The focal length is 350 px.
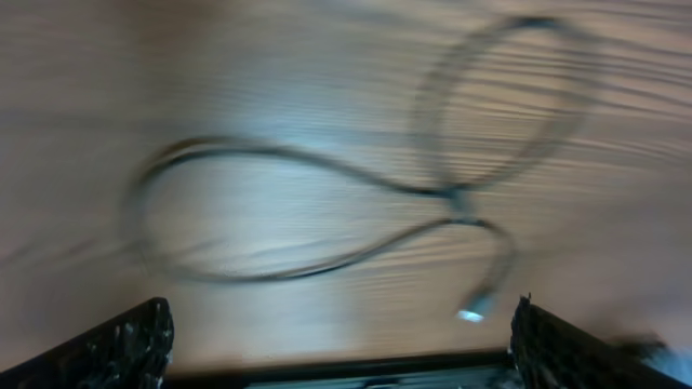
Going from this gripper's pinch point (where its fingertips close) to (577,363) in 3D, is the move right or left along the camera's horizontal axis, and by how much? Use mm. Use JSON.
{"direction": "right", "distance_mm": 47}

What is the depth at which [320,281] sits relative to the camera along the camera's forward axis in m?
0.285

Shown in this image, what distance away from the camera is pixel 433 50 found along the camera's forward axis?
17.1 cm

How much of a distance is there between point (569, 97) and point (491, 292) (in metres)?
0.202

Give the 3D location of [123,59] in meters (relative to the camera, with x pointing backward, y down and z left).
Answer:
(-0.154, -0.060, 0.099)

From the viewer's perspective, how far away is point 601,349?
6.7 cm

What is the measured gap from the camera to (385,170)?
0.217 metres

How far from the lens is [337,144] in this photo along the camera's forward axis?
200mm

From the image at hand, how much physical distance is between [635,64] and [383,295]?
23.9 centimetres

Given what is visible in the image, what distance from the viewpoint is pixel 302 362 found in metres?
0.380

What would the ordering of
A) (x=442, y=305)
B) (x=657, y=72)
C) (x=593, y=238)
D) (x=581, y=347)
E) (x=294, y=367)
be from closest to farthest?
(x=581, y=347)
(x=657, y=72)
(x=593, y=238)
(x=442, y=305)
(x=294, y=367)

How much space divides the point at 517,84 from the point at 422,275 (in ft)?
0.560

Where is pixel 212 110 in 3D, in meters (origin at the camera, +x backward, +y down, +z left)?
(-0.176, -0.042, 0.068)

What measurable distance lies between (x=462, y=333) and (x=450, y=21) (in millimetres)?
334

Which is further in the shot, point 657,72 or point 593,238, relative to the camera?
point 593,238

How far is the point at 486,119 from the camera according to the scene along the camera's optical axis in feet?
0.664

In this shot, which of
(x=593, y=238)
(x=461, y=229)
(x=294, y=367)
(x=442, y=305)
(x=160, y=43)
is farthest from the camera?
(x=294, y=367)

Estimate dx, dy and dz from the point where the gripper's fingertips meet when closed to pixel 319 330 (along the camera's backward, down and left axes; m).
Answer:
(-0.242, 0.096, 0.026)

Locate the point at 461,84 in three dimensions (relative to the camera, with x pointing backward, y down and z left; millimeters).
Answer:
(-185, -58, -60)

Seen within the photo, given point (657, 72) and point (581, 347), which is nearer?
point (581, 347)

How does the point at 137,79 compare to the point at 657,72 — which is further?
the point at 657,72

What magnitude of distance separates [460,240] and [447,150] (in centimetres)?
9.2

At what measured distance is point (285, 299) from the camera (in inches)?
11.63

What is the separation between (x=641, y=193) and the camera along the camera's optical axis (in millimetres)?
269

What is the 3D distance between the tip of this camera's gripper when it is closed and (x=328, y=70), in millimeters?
121

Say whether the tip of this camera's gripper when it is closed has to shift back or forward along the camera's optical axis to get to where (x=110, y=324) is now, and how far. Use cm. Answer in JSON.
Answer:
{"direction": "back", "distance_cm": 2.1}

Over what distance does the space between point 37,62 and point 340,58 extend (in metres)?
0.131
